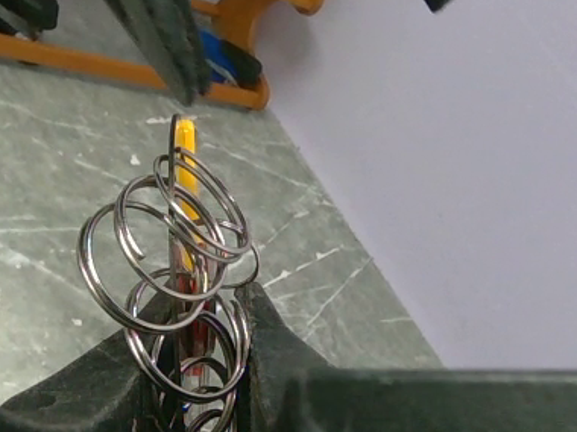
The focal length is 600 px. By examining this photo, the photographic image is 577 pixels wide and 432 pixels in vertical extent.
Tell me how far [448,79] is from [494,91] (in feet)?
0.18

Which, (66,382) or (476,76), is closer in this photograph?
(66,382)

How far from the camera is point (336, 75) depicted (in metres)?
0.79

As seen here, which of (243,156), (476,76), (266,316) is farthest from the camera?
(243,156)

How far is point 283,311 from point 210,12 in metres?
0.46

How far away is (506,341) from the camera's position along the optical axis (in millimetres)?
738

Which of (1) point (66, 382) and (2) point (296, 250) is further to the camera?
(2) point (296, 250)

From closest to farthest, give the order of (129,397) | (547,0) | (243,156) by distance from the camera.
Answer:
(129,397), (547,0), (243,156)

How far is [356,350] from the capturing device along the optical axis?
2.248 ft

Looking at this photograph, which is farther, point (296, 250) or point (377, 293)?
point (377, 293)

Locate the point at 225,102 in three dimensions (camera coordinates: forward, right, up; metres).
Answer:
(0.771, -0.083, 0.147)

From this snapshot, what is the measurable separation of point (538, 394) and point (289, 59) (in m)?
0.83

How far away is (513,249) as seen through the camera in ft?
2.32

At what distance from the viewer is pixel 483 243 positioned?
727 mm

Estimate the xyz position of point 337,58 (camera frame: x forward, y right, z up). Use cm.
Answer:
(78.6, 6.3, 20.6)

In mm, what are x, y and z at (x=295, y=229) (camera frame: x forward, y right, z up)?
(733, 7, -17)

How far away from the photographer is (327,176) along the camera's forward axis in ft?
2.75

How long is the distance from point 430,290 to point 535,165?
0.20 meters

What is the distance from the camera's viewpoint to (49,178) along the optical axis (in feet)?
1.76

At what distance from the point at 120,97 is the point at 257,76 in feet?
0.63

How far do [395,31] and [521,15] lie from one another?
0.14 metres

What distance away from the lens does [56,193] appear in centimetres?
53.5

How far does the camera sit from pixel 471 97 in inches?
27.49
